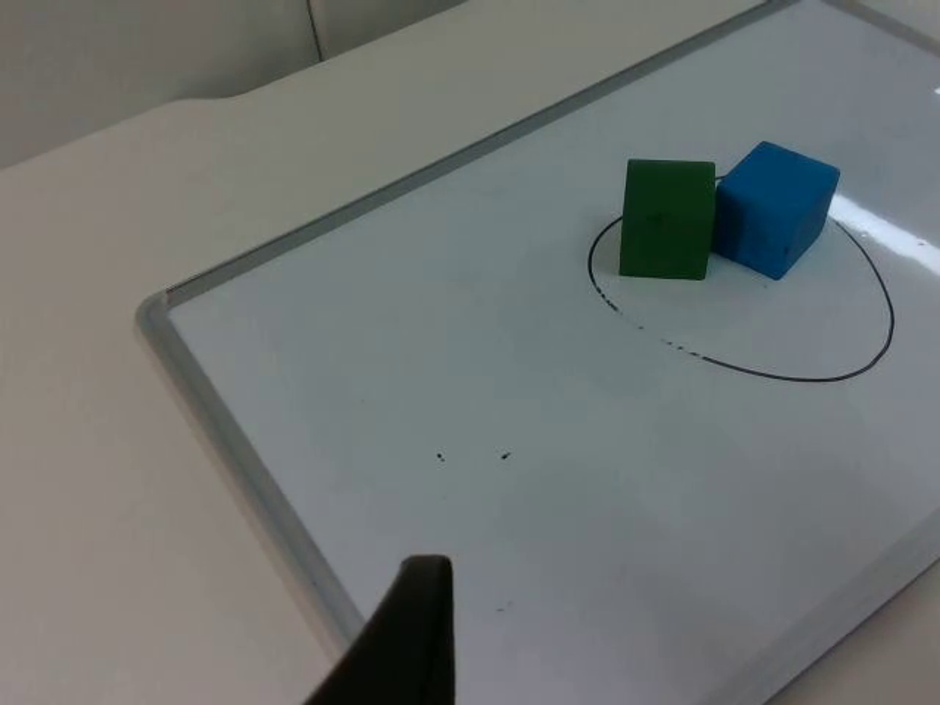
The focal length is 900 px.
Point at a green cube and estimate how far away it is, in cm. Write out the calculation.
Pixel: (667, 226)
Edges: (665, 276), (671, 162)
Span in the image = √((671 − 665)² + (276 − 162)²) = 114 px
Physical span ≈ 6.5 cm
Depth = focal length × physical span / span in the image = 900 × 6.5 / 114 = 51.3 cm
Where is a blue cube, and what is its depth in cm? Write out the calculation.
Pixel: (774, 197)
Edges: (748, 266), (791, 151)
Span in the image = √((791 − 748)² + (266 − 151)²) = 123 px
Physical span ≈ 6.8 cm
Depth = focal length × physical span / span in the image = 900 × 6.8 / 123 = 49.8 cm
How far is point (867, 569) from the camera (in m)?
0.407
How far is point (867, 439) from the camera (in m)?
0.451
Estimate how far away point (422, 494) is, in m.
0.450
